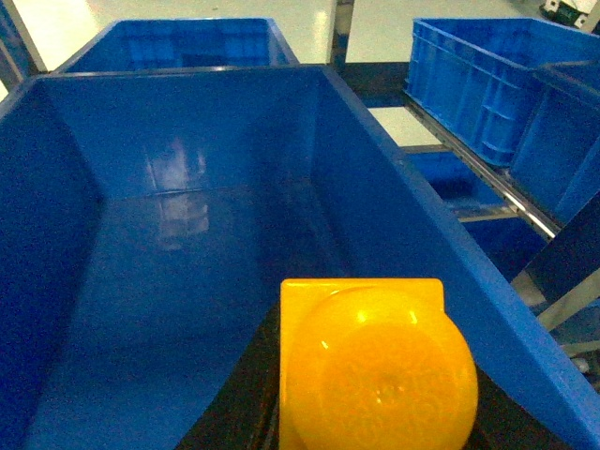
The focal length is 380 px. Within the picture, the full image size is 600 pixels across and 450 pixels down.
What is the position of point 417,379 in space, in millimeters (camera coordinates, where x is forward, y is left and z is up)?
(62, -18, -24)

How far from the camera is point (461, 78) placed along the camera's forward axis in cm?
70.6

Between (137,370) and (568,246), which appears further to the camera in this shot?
(137,370)

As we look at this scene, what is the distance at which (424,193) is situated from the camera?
28.0 cm

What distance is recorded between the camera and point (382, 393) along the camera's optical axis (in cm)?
6.2

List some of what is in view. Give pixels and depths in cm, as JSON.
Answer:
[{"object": "yellow block", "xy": [376, 367], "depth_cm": 6.3}]

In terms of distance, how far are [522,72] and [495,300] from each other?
49.0cm

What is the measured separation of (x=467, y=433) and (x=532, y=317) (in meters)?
0.164

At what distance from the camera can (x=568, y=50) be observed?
0.823 metres

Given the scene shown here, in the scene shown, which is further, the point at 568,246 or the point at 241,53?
the point at 241,53

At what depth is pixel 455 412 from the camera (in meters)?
0.060

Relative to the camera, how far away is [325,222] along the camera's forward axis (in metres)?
0.510

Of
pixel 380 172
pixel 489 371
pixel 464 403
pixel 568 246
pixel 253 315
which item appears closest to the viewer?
pixel 464 403

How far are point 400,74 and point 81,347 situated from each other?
2.963ft

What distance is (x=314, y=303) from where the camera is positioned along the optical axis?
7.4cm

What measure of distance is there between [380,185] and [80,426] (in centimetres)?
32.3

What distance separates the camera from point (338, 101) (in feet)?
1.391

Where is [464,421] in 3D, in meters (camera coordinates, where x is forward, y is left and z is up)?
(0.061, -0.026, -0.031)
